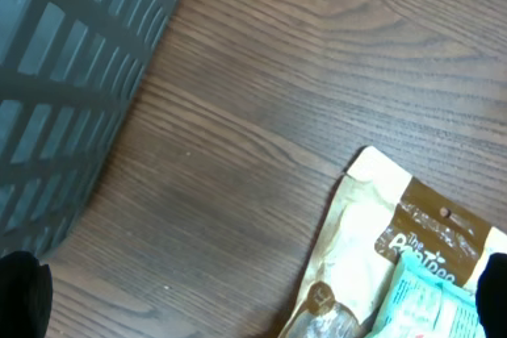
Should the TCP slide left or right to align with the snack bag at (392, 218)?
Right

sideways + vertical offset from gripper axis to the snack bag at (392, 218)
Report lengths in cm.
Right by 10.4 cm / down by 12.4 cm

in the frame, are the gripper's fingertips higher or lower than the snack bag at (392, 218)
Lower

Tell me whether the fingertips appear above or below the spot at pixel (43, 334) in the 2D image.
Above

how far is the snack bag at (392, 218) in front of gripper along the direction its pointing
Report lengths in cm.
Approx. 17.9 cm

